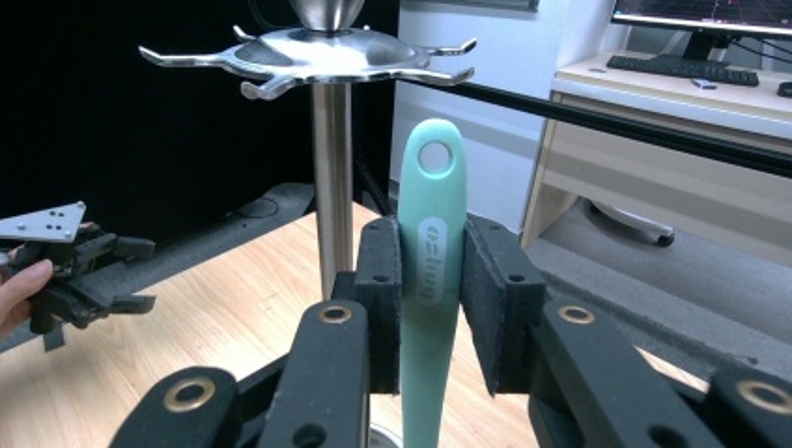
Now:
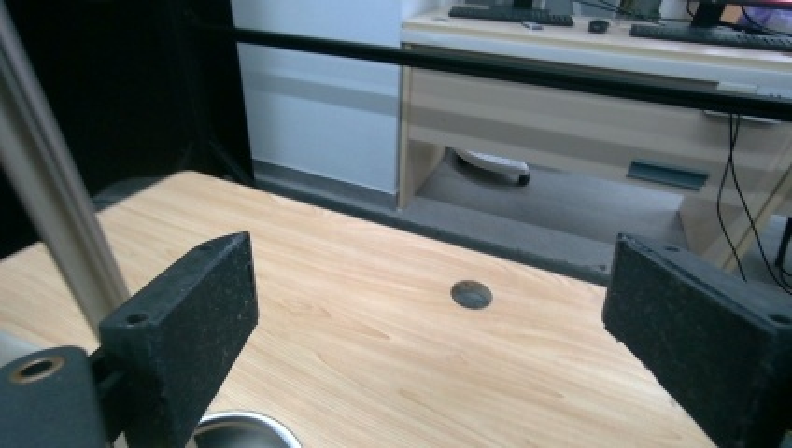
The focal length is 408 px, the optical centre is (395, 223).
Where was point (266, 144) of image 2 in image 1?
[404, 168]
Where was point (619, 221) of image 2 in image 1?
[784, 308]
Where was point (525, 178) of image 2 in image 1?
[668, 239]
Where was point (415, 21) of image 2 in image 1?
[570, 71]
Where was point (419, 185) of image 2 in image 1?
[544, 228]
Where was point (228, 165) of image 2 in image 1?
[369, 183]
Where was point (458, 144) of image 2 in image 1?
[595, 196]
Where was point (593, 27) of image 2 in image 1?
[783, 90]
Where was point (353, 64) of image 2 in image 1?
[500, 106]
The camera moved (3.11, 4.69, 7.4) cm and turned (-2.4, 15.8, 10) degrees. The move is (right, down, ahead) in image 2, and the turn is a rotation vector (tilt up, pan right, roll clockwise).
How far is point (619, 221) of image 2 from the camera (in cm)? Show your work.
In image 1: (784, 308)
Lens distortion: small
Corrected for the turn = (784, 308) rotated by (2.4, -15.8, -10) degrees = (615, 229)
Parallax in y = 229 − 221 = 8 px, too small to triangulate
Depth ≈ 177.3 cm
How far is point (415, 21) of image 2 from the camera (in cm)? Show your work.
In image 1: (570, 71)
Lens distortion: small
Corrected for the turn = (570, 71) rotated by (2.4, -15.8, -10) degrees = (422, 45)
Parallax in y = 45 − 21 = 24 px
Pixels from centre = 45 − 223 = -178 px
Depth = (focal length × move down − pixels from centre × move ahead) / parallax = (408 × 4.69 − (-178) × 7.4) / 24 = (1913.52 − (-1317.2)) / 24 = 3230.72 / 24 = 134.6 cm
